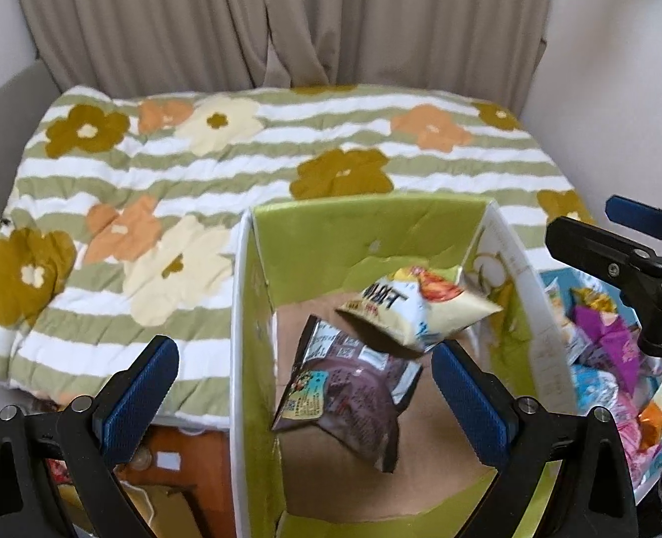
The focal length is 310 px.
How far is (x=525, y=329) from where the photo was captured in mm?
258

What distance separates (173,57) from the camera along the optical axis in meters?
0.84

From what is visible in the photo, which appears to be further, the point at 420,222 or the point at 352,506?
the point at 420,222

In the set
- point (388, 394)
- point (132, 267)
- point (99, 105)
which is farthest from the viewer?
point (99, 105)

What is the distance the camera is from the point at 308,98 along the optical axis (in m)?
1.00

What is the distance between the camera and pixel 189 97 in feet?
3.13

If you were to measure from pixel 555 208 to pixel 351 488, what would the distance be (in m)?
0.99

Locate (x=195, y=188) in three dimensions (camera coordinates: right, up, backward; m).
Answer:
(-0.365, 0.218, -0.752)

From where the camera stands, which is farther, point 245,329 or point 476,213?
point 476,213

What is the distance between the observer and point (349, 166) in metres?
0.83

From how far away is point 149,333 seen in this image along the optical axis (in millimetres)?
512

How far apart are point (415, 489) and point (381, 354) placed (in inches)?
6.17

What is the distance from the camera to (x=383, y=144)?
0.90m

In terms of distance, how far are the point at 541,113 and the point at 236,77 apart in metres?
1.35

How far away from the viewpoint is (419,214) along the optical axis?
0.31 metres

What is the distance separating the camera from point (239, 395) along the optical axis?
172 mm

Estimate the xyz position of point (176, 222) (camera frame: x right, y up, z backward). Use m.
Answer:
(-0.374, 0.112, -0.672)

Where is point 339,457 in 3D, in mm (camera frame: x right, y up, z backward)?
(12, -189, -266)

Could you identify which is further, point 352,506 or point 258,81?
point 258,81

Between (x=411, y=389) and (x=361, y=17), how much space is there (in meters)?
1.19

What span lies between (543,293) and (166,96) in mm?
1299

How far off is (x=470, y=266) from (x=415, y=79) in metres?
1.07

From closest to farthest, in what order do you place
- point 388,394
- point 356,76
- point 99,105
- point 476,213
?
point 388,394, point 476,213, point 99,105, point 356,76
